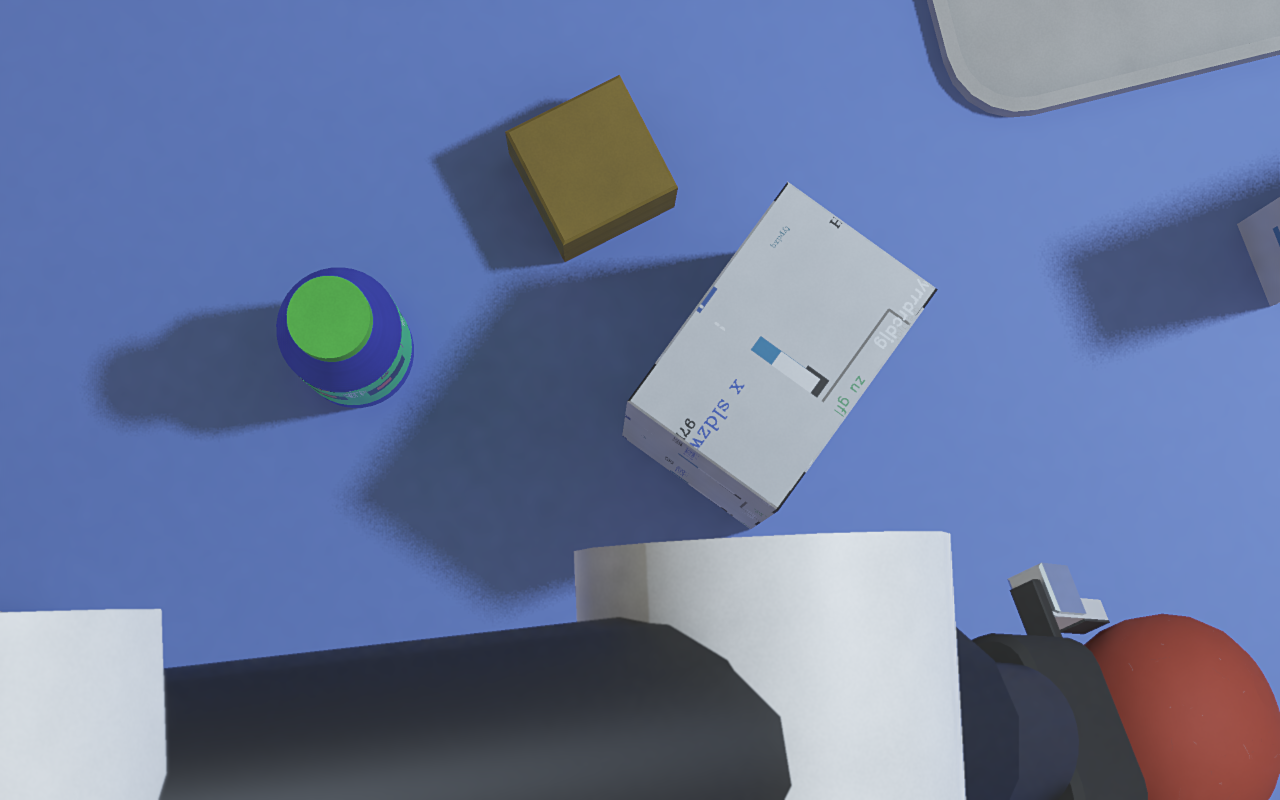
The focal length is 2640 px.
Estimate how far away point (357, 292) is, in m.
0.951
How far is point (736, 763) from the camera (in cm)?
61.6
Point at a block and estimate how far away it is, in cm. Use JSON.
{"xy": [592, 168], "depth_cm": 102.3}
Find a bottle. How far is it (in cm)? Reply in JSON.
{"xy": [345, 337], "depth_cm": 94.9}
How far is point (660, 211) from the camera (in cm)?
106.4
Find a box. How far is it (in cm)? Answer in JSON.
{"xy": [774, 357], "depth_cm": 90.5}
